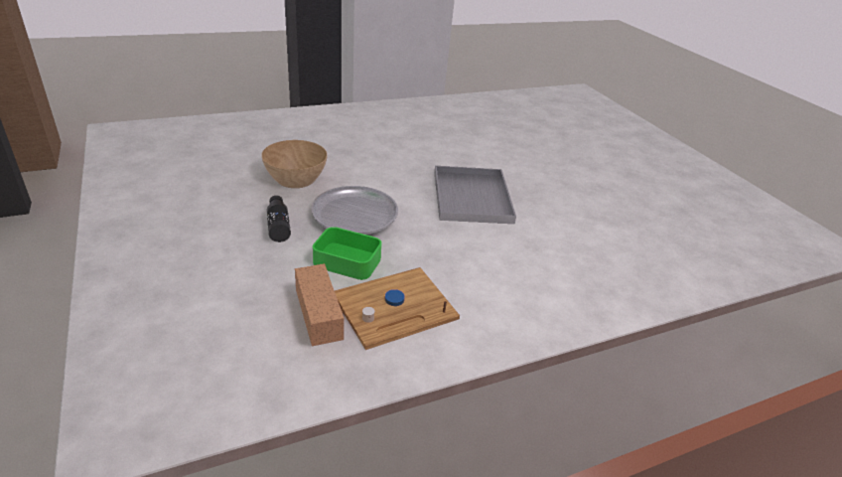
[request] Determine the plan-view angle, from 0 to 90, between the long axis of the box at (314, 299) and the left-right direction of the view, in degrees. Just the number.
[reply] 70
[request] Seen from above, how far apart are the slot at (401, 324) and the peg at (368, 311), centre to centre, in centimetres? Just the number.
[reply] 6.0
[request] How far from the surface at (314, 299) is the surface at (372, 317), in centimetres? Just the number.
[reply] 10.7
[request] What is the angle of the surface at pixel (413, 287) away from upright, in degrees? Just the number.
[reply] 90
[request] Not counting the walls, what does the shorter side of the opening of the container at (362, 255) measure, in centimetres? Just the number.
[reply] 8.3
